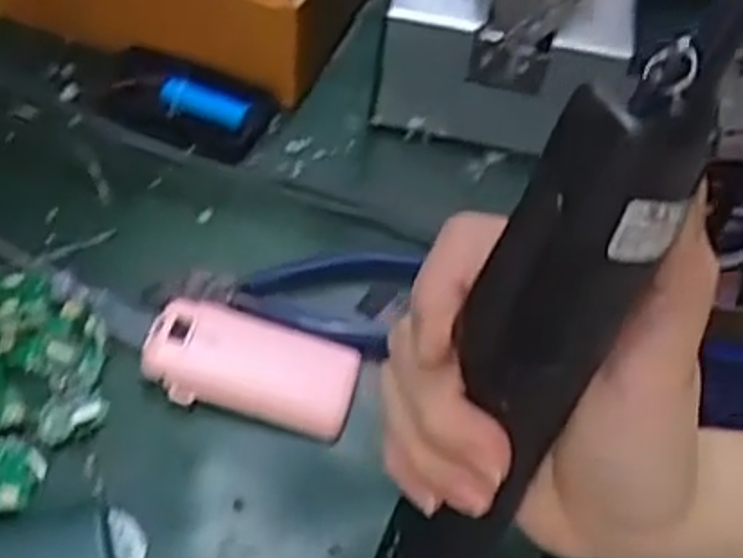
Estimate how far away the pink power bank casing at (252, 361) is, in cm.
45.7
